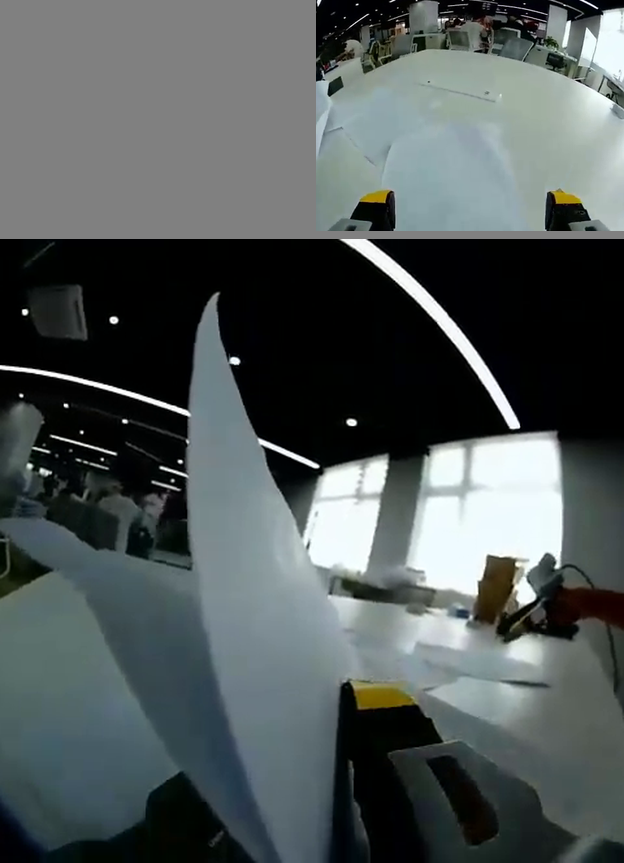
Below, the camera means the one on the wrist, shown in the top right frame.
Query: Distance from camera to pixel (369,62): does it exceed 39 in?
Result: yes
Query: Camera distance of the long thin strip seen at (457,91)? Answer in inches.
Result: 16
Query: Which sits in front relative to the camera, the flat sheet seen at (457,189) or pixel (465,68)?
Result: flat sheet seen at (457,189)
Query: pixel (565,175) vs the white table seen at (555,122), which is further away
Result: white table seen at (555,122)
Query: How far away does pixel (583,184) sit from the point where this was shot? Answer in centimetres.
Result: 16
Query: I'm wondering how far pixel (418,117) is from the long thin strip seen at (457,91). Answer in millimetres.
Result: 150
